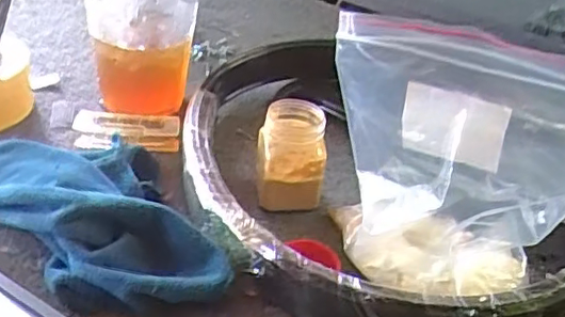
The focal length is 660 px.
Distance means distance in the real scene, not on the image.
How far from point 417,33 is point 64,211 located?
0.805 feet

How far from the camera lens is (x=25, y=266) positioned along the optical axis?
1.471 feet

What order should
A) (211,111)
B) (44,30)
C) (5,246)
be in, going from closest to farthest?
(5,246)
(211,111)
(44,30)

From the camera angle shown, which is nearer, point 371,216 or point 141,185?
point 371,216

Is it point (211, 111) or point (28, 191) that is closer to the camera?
point (28, 191)

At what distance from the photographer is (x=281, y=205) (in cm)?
53.6

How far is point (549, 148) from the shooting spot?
15.84 inches

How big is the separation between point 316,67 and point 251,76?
7.0 centimetres

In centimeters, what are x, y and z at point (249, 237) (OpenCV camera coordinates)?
(-2.1, 5.2, 43.4)

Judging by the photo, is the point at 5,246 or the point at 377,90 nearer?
the point at 377,90

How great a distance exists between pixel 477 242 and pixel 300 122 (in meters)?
0.159

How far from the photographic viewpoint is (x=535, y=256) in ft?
1.721

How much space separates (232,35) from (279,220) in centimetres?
34.9

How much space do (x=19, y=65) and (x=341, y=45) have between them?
29.7 centimetres

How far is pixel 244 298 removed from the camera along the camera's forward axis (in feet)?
1.464

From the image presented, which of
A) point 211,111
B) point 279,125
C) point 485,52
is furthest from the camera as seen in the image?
point 211,111

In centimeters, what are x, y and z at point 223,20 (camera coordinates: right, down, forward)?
(-7.5, -17.5, 84.5)

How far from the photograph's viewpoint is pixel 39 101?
61.0cm

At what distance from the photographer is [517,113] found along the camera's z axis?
402 mm

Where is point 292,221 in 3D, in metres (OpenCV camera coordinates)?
(0.008, 0.051, 0.532)

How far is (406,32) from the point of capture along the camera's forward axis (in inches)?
15.36

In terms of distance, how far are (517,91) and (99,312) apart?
0.289 metres

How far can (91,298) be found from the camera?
1.373ft
